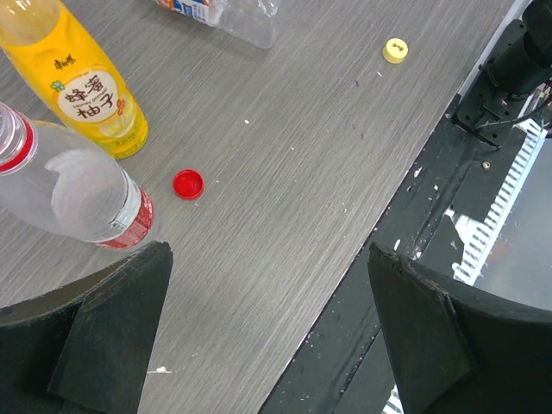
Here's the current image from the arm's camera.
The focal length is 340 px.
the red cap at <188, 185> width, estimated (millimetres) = 32
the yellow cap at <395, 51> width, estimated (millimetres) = 30
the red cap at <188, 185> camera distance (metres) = 0.37
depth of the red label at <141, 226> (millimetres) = 285
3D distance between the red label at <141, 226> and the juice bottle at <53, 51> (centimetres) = 14
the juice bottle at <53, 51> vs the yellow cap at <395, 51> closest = juice bottle
